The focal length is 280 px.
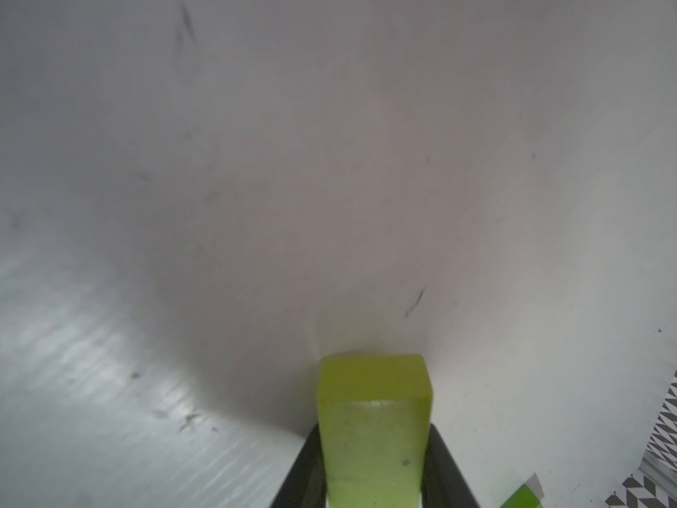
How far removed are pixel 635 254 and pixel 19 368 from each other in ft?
0.765

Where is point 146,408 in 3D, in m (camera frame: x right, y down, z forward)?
(-0.045, 0.035, 0.069)

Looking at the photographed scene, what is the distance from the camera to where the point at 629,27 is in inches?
3.33

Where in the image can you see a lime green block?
(375, 418)

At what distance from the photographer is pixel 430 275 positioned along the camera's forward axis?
0.290 ft

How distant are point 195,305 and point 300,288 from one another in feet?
0.077

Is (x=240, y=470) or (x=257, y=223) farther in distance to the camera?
(x=240, y=470)

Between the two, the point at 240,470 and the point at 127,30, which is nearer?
the point at 127,30

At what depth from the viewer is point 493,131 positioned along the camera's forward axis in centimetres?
7.9

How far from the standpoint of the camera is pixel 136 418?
0.225ft

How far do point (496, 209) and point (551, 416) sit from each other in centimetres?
17.5

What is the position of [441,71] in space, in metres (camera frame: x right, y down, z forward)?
(0.025, -0.040, 0.068)

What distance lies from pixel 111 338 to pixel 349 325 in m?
0.055

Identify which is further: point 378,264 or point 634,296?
point 634,296

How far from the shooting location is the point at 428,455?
7.4cm

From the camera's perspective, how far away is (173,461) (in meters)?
0.076

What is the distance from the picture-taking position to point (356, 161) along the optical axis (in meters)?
0.067

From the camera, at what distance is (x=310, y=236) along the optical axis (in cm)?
6.9
